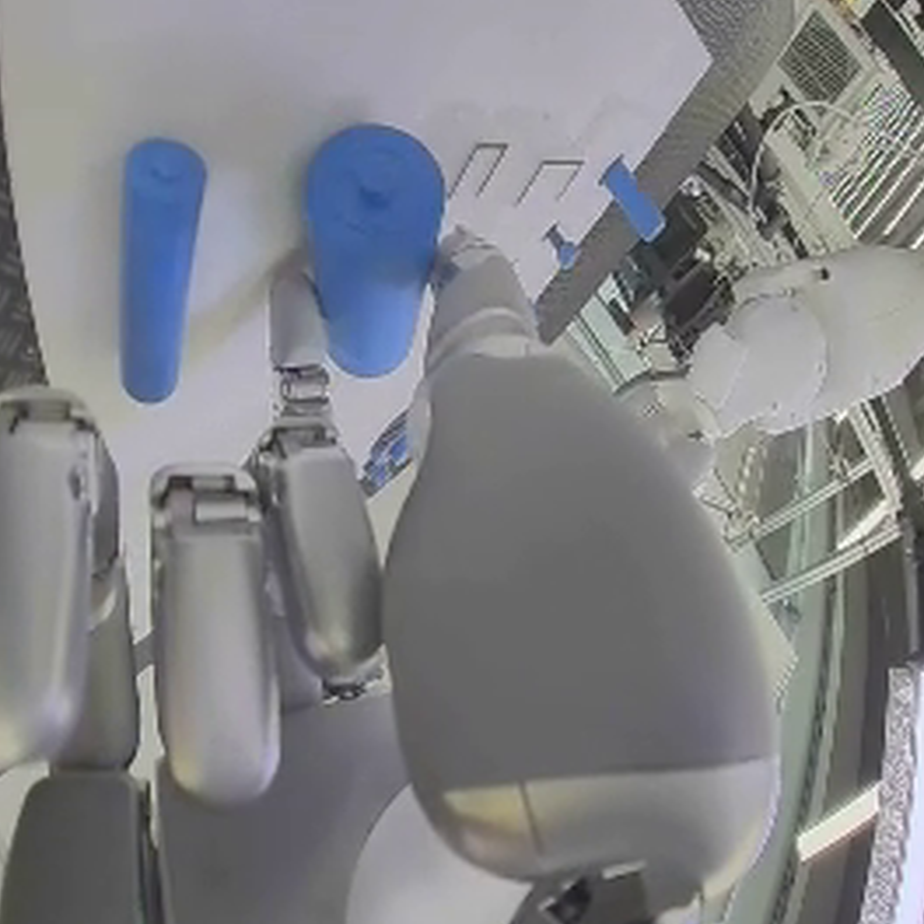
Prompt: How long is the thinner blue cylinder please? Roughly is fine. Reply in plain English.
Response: The maximum extent of the thinner blue cylinder is roughly 5 centimetres.

